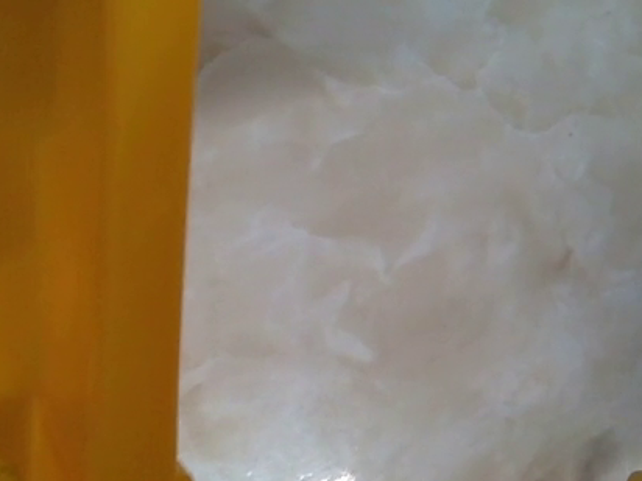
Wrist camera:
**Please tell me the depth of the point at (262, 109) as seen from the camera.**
15.8 cm

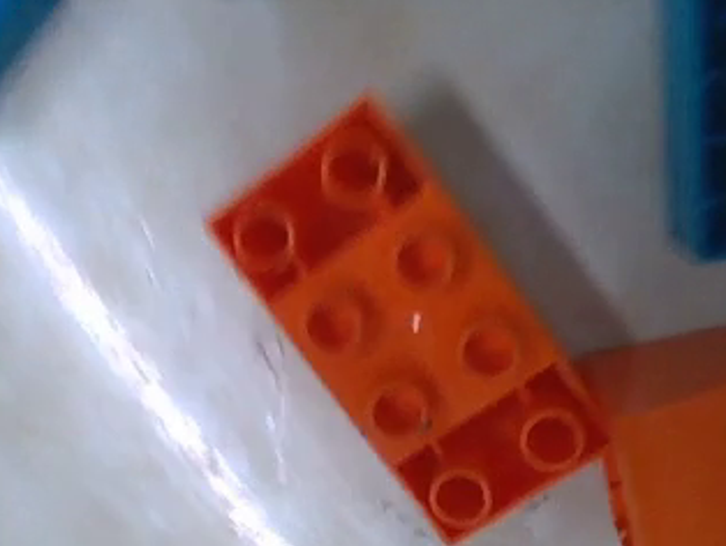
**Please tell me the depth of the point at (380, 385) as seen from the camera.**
13.4 cm

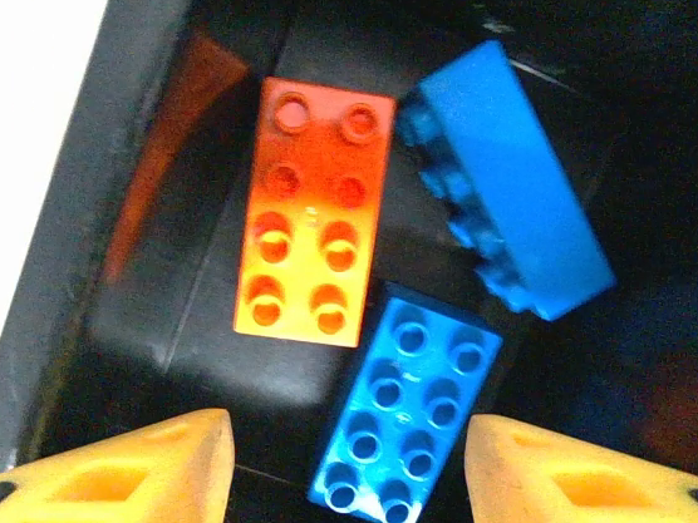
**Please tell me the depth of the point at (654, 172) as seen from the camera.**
12.2 cm

